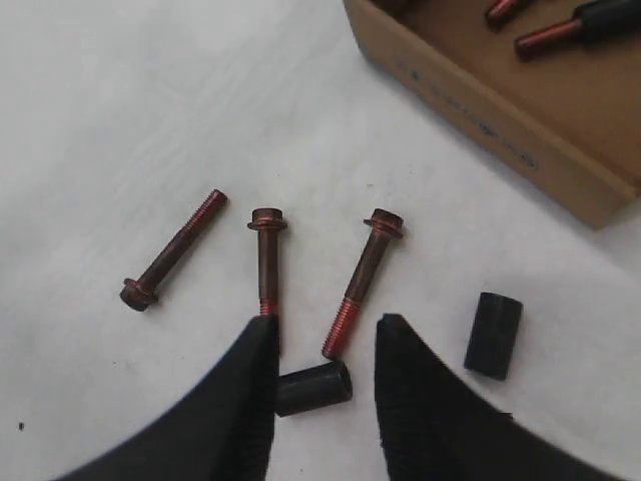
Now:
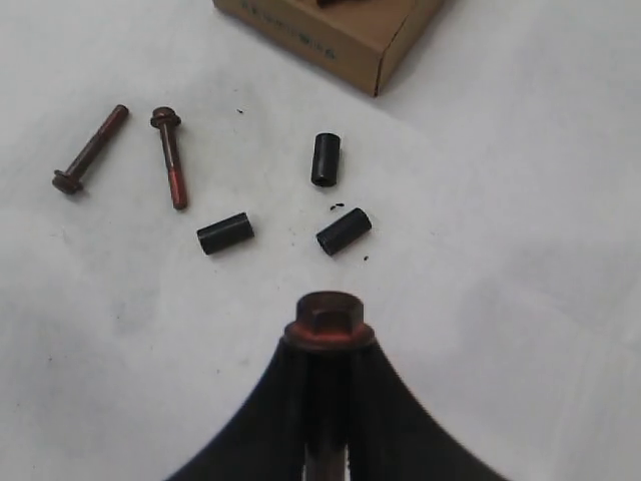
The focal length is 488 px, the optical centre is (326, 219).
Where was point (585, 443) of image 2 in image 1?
out of view
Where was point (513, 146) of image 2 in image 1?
out of view
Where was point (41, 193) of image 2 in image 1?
[112, 296]
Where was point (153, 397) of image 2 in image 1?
out of view
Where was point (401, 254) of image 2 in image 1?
out of view
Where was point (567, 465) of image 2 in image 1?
out of view
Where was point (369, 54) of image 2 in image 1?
[606, 190]
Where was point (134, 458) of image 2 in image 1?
out of view
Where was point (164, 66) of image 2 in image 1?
[281, 135]
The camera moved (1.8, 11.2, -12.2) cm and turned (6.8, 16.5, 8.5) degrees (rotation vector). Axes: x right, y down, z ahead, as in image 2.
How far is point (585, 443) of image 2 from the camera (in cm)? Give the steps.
Same point in image 1: out of view, so can't triangulate
Estimated depth ≈ 29.6 cm
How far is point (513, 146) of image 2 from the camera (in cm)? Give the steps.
Same point in image 1: out of view, so can't triangulate
Estimated depth ≈ 36.2 cm
